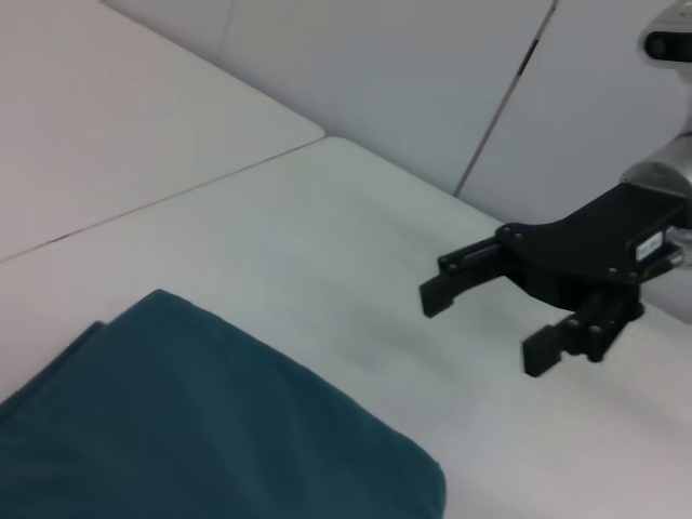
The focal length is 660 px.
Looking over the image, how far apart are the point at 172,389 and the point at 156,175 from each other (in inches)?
10.43

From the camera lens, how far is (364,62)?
2.692 feet

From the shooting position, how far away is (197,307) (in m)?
0.454

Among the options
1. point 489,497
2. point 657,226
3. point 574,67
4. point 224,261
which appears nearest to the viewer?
point 657,226

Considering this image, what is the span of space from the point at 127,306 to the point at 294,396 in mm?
126

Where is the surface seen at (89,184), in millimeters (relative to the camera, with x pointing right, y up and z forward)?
(-203, 65, 540)

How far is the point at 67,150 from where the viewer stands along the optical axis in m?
0.571

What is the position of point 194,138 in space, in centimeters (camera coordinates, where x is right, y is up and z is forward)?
(-15.0, 13.0, 68.7)

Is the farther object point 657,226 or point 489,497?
point 489,497

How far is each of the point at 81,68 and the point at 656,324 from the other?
2.248ft

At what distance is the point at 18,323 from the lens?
38.7 centimetres

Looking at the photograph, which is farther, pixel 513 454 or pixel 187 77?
pixel 187 77

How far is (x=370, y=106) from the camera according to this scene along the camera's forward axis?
2.753ft

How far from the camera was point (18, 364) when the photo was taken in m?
0.362

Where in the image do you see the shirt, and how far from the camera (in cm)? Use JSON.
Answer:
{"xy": [196, 434], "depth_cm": 36.9}

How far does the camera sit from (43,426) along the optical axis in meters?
0.336

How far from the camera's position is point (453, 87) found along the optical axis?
2.582 ft

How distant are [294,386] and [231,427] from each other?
0.178 feet
